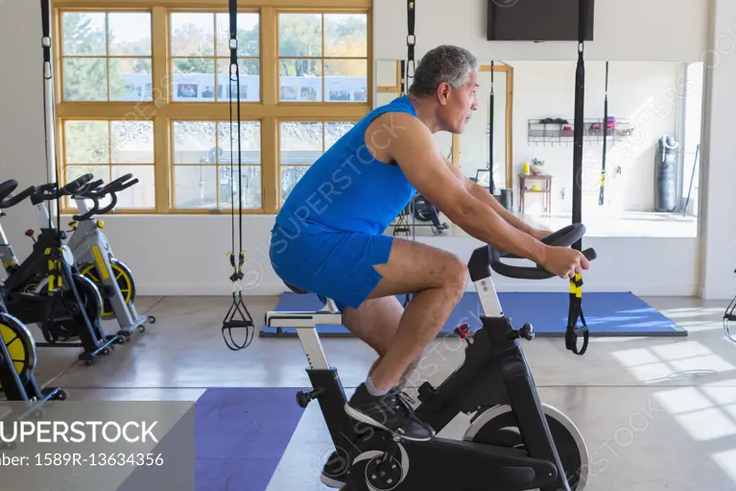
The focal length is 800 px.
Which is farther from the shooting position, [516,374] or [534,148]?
[534,148]

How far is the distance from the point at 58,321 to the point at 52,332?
115 mm

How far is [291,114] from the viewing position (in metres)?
7.36

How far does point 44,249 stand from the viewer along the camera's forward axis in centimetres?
530

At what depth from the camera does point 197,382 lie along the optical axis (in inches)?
193

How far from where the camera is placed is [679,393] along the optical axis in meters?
4.58

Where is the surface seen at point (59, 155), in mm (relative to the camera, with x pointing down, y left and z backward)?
(-828, 2814, -7479)

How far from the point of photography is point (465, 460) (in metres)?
2.66

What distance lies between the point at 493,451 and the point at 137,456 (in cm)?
183

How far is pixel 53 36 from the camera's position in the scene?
24.1ft

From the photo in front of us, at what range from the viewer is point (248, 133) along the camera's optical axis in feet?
24.5

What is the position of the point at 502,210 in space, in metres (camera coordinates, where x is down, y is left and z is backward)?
(-0.13, -0.52, -3.07)

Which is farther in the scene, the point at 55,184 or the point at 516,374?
the point at 55,184

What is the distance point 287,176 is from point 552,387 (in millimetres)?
3652

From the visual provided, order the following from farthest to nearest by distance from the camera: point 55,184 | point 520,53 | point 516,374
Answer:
point 520,53 → point 55,184 → point 516,374

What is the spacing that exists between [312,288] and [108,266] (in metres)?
3.55

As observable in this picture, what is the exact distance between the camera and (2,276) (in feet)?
24.2

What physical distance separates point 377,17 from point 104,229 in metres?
3.13

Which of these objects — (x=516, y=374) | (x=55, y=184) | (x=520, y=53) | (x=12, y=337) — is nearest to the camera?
(x=516, y=374)

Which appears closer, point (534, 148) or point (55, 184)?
point (55, 184)

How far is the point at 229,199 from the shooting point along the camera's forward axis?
7.52 metres

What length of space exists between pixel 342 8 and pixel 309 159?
1.39 metres

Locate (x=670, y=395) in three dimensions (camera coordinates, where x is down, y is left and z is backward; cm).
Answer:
(86, -173, -455)
